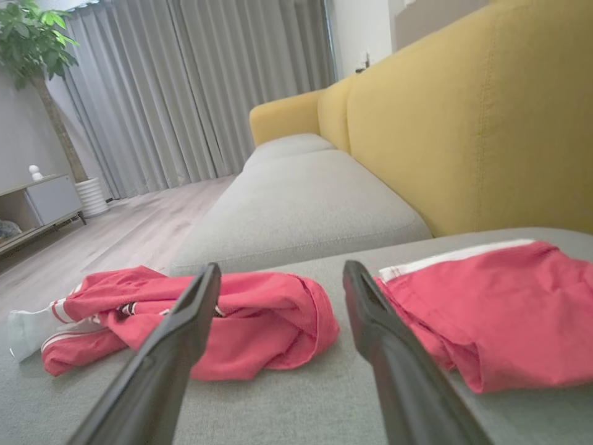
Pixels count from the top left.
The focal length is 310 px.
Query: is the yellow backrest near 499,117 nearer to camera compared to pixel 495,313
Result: no
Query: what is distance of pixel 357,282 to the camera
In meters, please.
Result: 0.093 m
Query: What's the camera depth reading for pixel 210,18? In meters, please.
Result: 3.198 m
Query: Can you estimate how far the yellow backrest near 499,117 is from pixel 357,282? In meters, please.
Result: 0.534 m
